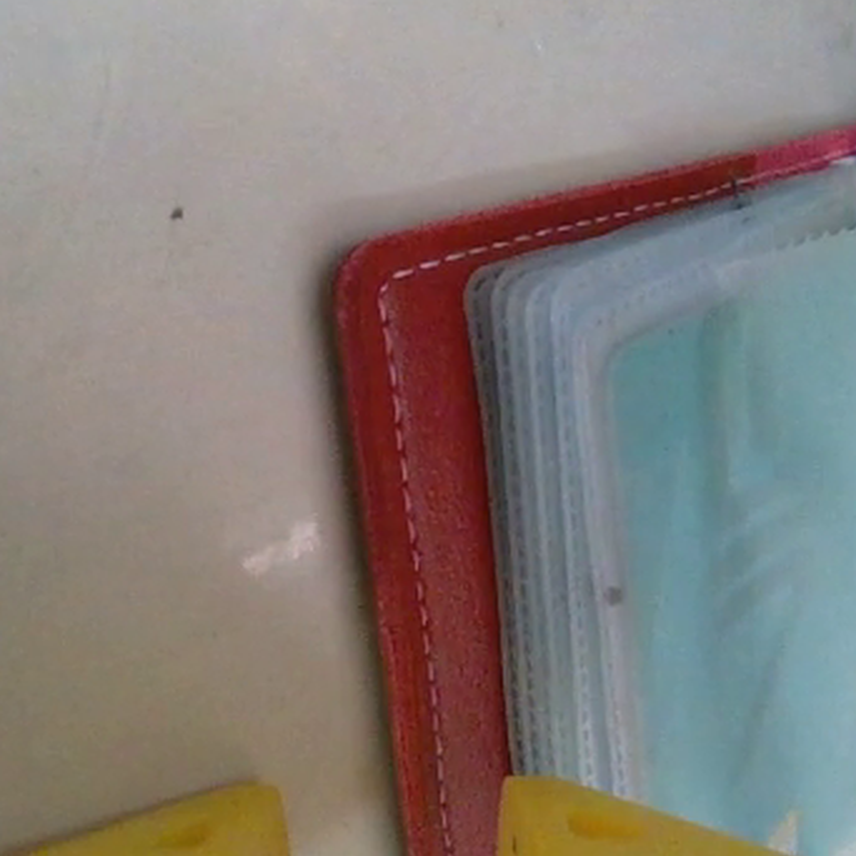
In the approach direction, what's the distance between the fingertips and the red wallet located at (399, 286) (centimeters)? 1.1
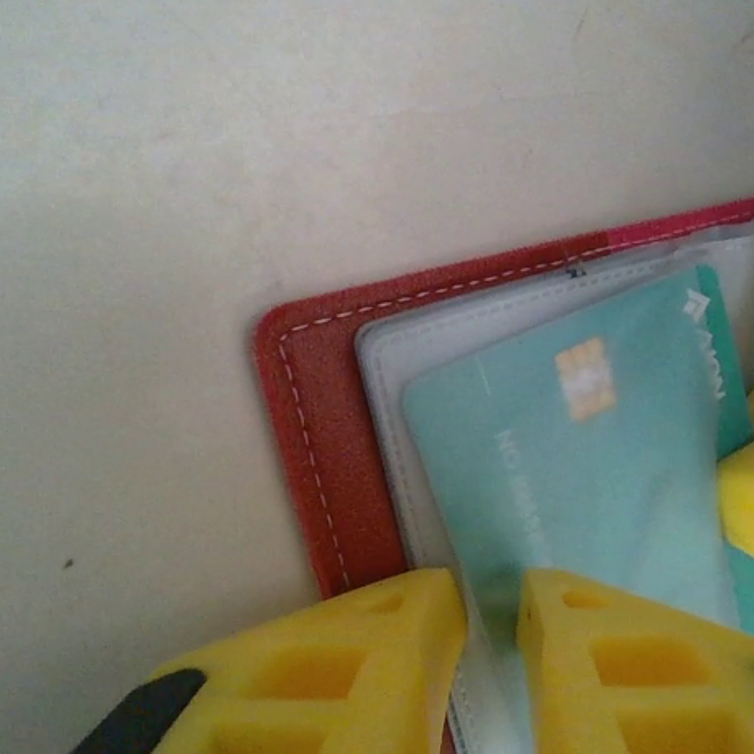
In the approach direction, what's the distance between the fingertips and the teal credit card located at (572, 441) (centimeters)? 1.2
